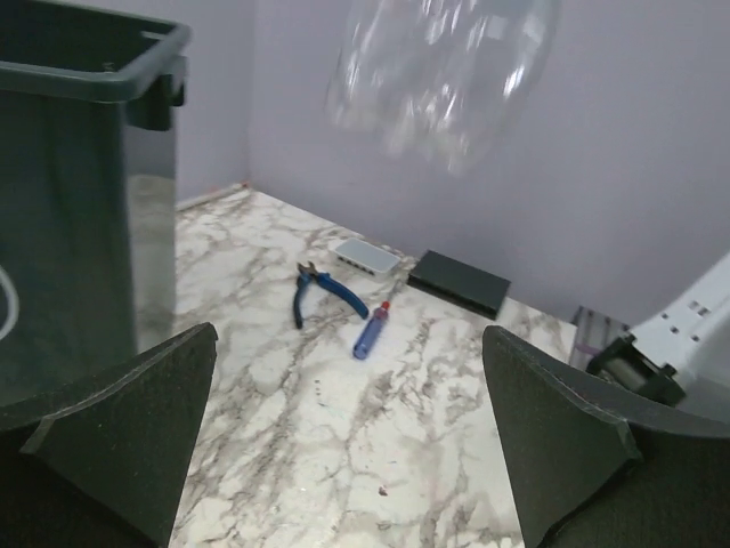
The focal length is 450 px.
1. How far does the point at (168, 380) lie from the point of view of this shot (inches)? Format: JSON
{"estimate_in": 4.5}
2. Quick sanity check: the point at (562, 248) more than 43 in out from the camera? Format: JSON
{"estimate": false}
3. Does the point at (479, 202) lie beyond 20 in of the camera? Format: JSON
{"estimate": true}
